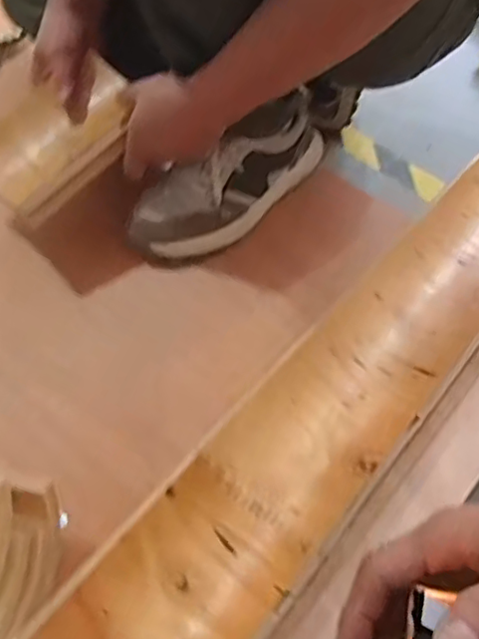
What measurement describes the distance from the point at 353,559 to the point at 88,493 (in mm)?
245

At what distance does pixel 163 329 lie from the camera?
65.4 centimetres

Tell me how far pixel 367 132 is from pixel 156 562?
825mm

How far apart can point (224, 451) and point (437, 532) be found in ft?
0.95

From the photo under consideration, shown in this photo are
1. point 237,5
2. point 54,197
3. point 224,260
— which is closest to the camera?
point 237,5

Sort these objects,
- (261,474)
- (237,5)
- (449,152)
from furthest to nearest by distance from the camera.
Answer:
(449,152), (261,474), (237,5)

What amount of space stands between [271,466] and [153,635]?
0.17 metres

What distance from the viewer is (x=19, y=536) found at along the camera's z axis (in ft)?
1.58

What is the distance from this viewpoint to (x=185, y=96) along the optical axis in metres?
0.58

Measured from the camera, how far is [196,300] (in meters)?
0.67

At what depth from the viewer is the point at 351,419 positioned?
23.04 inches

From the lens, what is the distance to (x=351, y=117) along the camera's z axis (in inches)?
39.90

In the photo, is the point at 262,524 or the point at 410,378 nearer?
the point at 262,524

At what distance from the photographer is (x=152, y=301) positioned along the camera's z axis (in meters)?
0.67

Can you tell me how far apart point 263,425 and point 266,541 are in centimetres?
10.7

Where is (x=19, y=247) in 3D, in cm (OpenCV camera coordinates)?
(-25.4, -8.4, 71.4)

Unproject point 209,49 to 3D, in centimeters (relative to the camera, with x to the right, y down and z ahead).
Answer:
(-2.7, -24.8, 54.9)

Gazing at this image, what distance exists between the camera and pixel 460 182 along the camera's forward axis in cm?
73.1

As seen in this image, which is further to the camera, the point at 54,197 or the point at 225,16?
the point at 54,197

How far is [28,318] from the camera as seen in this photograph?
667mm

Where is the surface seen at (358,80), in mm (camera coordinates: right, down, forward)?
(143, -288, 711)

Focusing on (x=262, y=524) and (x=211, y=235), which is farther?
(x=211, y=235)

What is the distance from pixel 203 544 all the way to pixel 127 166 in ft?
1.28
